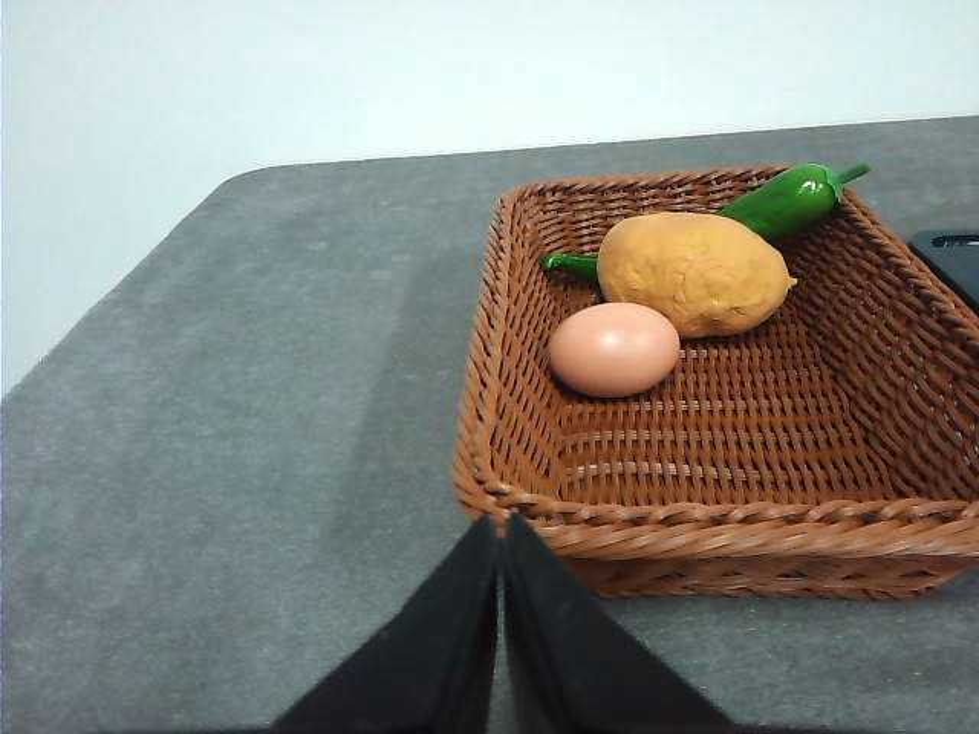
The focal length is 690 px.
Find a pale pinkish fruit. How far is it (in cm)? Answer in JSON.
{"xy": [612, 349], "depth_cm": 30.5}
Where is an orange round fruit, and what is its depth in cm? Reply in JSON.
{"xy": [698, 274], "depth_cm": 32.5}
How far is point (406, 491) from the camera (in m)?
0.30
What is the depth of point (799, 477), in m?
0.28
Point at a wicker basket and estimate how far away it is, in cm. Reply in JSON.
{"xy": [675, 537], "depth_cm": 19.1}
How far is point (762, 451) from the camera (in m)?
0.29
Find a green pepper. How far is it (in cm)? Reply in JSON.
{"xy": [791, 196], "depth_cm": 36.7}
